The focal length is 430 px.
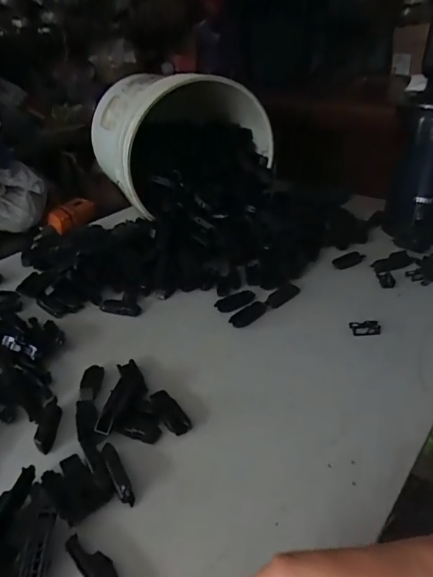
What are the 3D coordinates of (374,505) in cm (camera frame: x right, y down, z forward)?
(14.1, 19.3, 38.2)

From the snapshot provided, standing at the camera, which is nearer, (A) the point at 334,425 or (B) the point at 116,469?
(B) the point at 116,469

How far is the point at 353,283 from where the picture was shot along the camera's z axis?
69.9 centimetres

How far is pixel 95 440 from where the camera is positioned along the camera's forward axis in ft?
1.450

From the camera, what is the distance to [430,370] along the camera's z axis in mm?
528

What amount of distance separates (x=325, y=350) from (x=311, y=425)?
13.6cm

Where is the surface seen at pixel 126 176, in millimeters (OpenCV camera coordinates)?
(-171, -213, 812)

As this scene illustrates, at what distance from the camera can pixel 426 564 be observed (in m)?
0.255

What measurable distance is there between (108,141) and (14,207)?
1.231 metres

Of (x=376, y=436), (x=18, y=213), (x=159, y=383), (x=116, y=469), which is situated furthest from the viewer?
(x=18, y=213)

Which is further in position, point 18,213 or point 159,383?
point 18,213

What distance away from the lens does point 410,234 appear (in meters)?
0.814

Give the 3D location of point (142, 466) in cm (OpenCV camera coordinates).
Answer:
(-7.4, 17.7, 42.6)

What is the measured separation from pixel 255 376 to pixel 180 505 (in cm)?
18.8

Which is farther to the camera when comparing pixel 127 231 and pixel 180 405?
pixel 127 231

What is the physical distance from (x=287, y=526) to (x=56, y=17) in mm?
2593

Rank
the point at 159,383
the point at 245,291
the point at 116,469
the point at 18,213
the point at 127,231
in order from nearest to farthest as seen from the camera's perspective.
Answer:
1. the point at 116,469
2. the point at 159,383
3. the point at 245,291
4. the point at 127,231
5. the point at 18,213

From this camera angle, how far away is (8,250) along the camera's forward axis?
200.5 cm

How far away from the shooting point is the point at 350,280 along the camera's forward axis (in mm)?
710

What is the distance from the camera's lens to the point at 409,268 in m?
0.723

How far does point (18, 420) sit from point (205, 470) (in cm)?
22.6

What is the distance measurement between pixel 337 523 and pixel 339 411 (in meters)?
0.141

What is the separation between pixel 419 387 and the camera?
0.507 metres
